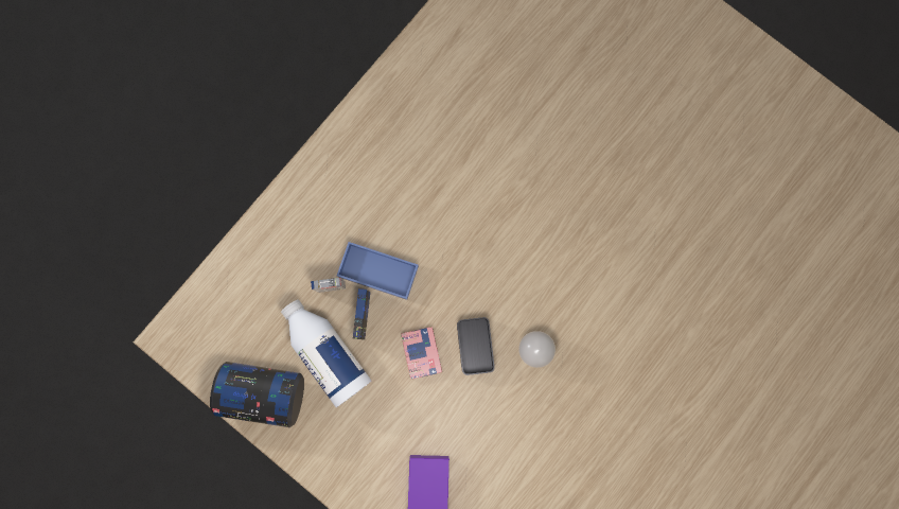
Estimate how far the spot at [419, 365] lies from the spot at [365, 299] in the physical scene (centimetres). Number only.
12.3
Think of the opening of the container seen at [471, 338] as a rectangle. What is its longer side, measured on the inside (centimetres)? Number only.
7.4
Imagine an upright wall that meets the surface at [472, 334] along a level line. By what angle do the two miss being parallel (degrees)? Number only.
90
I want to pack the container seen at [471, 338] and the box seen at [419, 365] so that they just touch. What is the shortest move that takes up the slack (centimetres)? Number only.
2.8
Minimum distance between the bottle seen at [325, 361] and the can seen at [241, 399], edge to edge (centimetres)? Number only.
1.1
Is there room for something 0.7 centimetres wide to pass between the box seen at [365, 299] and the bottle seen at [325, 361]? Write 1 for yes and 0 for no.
1
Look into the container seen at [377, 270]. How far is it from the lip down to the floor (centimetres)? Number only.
2.0
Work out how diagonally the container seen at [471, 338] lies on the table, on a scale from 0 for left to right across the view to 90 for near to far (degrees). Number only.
84
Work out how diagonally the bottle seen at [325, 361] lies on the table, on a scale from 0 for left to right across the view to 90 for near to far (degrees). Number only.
53
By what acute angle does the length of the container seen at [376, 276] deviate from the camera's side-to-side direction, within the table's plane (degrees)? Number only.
18
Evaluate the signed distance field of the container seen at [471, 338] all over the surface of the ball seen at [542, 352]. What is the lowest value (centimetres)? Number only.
3.6
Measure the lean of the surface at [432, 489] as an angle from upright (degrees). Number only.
90
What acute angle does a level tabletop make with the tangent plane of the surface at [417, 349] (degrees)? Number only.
0
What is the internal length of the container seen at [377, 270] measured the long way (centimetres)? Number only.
10.0
